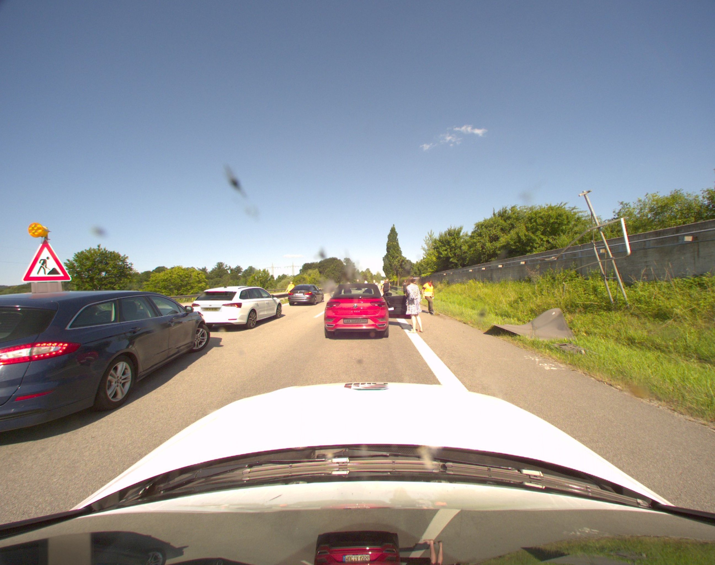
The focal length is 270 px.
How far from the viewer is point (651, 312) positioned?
268 inches

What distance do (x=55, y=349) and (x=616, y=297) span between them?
11.7 meters

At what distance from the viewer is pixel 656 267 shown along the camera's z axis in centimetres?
806

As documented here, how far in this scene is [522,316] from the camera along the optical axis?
1066 centimetres

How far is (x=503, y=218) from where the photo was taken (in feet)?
73.2

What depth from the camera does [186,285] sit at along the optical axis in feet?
142

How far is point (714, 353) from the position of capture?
486 centimetres

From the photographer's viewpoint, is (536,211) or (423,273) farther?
(423,273)

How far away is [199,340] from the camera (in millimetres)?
6285

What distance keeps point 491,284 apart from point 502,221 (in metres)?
5.80

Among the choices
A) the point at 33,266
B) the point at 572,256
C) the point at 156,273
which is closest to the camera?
the point at 33,266

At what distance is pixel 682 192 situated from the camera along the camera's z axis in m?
8.33

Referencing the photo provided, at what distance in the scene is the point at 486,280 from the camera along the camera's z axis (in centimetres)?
1809

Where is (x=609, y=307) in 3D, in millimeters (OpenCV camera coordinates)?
(7498, 785, 8126)

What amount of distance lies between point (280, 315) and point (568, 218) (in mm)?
16099

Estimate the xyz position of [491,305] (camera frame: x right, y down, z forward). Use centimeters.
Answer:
(667, 127, 1388)

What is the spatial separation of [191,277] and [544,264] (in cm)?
4545

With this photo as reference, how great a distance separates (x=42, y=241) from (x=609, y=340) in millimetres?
14027

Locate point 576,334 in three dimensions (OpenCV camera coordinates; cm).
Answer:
(603, 149, 755)

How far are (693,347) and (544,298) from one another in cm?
587

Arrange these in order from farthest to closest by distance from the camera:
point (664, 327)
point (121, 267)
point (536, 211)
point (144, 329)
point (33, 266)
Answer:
1. point (121, 267)
2. point (536, 211)
3. point (33, 266)
4. point (664, 327)
5. point (144, 329)

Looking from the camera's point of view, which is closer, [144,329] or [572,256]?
[144,329]

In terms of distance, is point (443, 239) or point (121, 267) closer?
point (443, 239)
